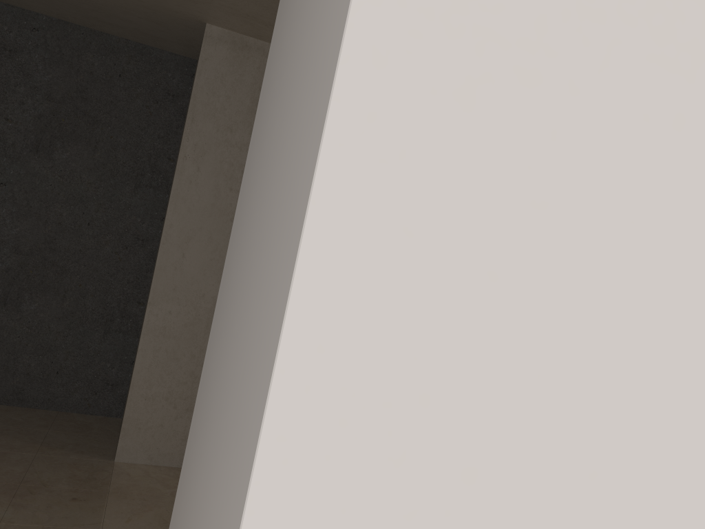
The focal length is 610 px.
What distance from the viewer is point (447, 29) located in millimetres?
634

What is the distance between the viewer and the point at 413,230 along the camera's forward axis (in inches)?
25.0

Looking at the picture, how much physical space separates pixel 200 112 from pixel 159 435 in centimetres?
184

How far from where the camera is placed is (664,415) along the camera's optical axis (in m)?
0.75

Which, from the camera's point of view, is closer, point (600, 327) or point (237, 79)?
point (600, 327)

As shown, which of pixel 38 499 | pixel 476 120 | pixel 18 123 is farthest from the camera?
pixel 18 123

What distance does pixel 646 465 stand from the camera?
29.5 inches

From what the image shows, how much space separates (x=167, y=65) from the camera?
4111 millimetres

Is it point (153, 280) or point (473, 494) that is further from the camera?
point (153, 280)

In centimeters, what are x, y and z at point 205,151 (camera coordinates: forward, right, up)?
(345, -83, 64)

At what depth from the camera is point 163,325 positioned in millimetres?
3436

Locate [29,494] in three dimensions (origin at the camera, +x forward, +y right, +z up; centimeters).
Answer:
(281, -149, -106)

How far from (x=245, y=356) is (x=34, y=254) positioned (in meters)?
3.72

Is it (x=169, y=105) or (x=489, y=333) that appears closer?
(x=489, y=333)

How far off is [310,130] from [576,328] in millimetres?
378

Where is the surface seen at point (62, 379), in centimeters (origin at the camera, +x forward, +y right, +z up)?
(403, -192, -76)

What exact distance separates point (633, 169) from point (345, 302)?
0.38m

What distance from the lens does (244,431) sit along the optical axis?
0.67 meters

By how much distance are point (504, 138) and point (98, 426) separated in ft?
12.7

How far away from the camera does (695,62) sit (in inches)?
28.9

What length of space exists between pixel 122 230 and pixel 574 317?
12.6 ft

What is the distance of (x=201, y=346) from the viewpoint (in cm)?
351

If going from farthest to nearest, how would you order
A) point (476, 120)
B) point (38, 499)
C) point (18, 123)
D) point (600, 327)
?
point (18, 123)
point (38, 499)
point (600, 327)
point (476, 120)
